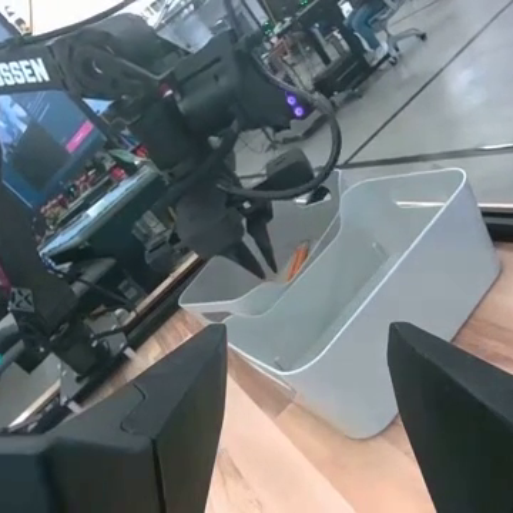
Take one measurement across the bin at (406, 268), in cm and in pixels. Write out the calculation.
Real size ~ 17.8 cm
Opposite edges: (292, 387), (472, 195)
Apparent size = sqrt((472 - 292)**2 + (387 - 195)**2) = 263 px
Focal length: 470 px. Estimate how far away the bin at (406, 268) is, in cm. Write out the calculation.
Distance from the camera = focal length * real size / apparent size = 470 * 17.8 / 263 = 31.8 cm
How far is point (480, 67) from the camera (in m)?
3.20
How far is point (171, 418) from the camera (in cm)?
6.4
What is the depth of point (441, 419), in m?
0.08
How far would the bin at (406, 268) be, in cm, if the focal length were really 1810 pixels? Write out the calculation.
Distance from the camera = focal length * real size / apparent size = 1810 * 17.8 / 263 = 122.5 cm
